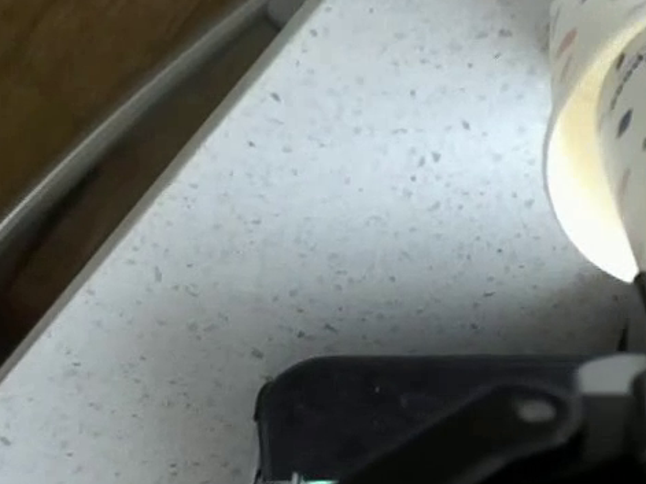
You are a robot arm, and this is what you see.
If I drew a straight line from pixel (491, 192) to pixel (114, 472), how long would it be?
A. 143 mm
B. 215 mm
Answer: B
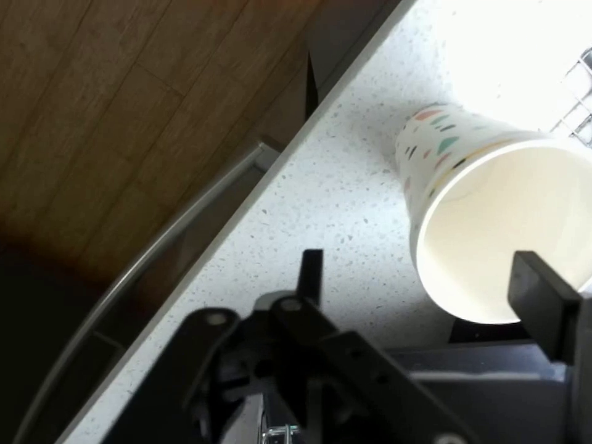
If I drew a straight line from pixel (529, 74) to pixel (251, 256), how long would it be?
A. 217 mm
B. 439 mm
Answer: A
